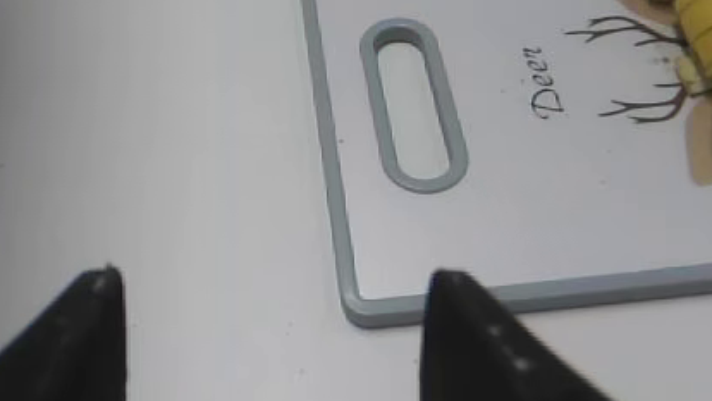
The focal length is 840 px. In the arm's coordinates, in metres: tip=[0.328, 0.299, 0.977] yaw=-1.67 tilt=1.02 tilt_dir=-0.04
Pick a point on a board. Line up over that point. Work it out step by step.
Board: pixel (391, 291)
Going straight down, the gripper lands: below the picture
Offset right in the picture ≈ 0.033 m
Offset up in the picture ≈ 0.109 m
Picture right, in the arm's axes = (cos(yaw), sin(yaw)) = (cos(-1.67), sin(-1.67)) = (-0.099, -0.995)
Picture up, in the arm's axes = (-sin(yaw), cos(yaw)) = (0.995, -0.099)
Move = offset right × picture right + offset up × picture up = 0.033 × (-0.099, -0.995) + 0.109 × (0.995, -0.099) = (0.105, -0.044) m
New position = tip + move = (0.328, 0.299) + (0.105, -0.044) = (0.433, 0.255) m
Distance to move = √(0.105² + (-0.044)²) = 0.114 m
Lined up before moving (within 0.02 m)? 0.114 ≥ 0.02, so no
